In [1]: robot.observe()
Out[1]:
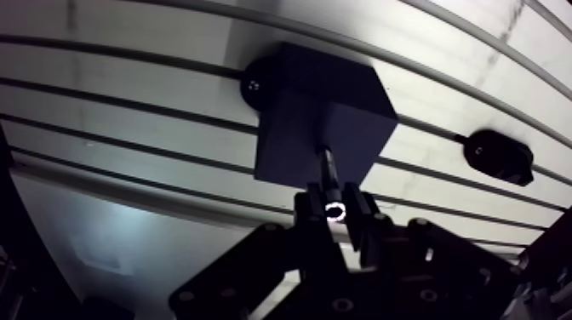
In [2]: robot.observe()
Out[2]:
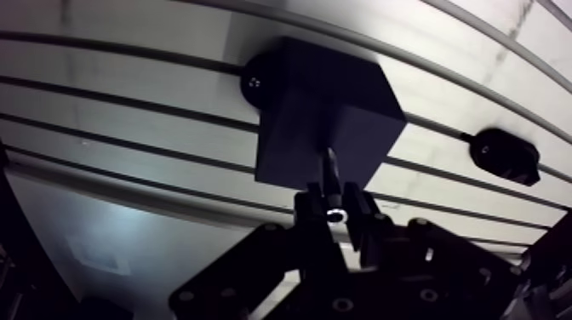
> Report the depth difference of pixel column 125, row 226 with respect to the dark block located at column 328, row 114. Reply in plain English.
18.7 centimeters behind.
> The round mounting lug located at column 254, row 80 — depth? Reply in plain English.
About 22.7 centimeters.
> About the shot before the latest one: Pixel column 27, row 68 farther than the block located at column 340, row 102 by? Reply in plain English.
Around 5.2 centimeters, I think.
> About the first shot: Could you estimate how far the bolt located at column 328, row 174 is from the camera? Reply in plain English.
18.1 centimeters, roughly.
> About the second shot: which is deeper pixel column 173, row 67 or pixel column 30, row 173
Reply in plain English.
It would be pixel column 30, row 173.
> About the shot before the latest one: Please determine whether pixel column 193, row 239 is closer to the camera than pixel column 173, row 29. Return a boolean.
False
